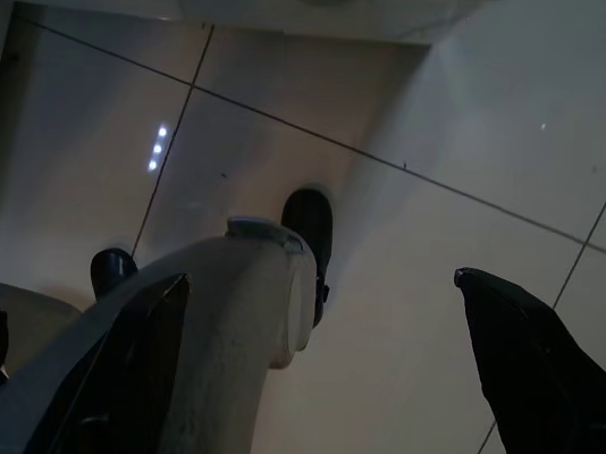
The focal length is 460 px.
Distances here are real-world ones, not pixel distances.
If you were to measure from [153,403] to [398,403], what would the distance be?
0.65m

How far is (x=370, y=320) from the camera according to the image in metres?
0.66

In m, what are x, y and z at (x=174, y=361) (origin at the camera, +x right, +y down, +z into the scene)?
(-0.029, 0.030, 0.104)

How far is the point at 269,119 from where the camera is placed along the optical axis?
0.63 metres

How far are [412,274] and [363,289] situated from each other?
0.07 meters

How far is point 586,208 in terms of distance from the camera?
61.7 centimetres

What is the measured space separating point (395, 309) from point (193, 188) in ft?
1.09

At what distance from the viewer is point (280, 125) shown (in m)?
0.63

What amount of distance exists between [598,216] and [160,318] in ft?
2.20

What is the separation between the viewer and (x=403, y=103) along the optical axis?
611mm

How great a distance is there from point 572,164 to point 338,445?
1.677 feet

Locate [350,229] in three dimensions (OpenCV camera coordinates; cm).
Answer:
(6.5, 0.3, 64.0)

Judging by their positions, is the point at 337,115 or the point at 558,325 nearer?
the point at 558,325

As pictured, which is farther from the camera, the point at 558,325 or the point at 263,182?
the point at 263,182

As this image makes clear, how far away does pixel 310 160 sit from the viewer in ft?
2.07

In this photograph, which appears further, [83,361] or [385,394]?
[385,394]

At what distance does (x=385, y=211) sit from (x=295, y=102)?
19.3cm

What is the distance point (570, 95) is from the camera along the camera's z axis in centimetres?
59.7

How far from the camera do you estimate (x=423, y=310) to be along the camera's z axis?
65.2 cm

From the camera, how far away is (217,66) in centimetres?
62.1

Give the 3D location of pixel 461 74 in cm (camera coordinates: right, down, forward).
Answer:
(20.8, -20.1, 60.1)
